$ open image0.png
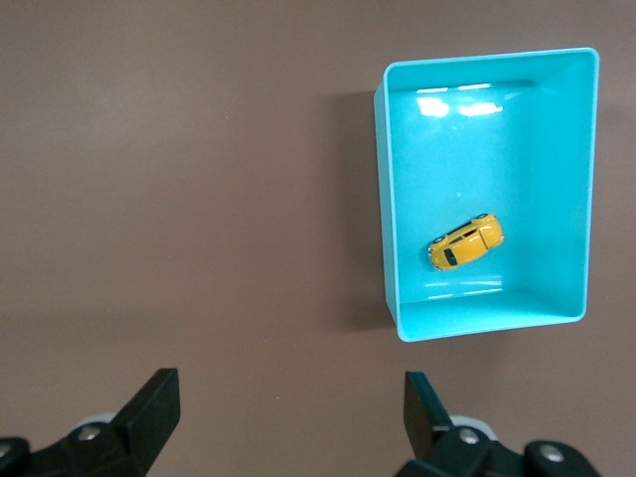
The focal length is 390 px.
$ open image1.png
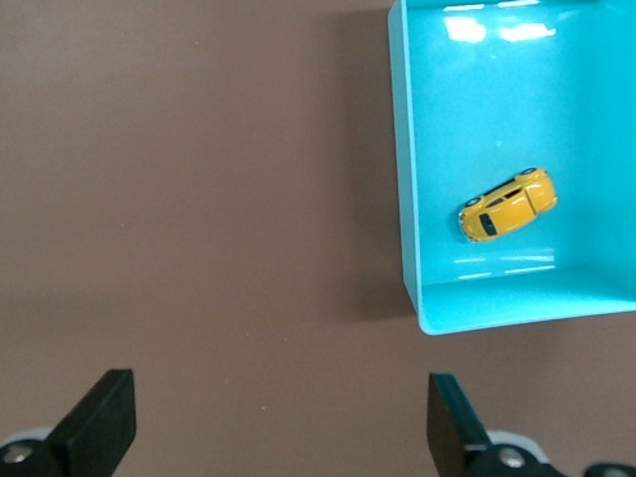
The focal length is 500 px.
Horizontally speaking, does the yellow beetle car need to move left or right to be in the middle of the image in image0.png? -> left
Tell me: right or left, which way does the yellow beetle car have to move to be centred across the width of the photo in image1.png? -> left
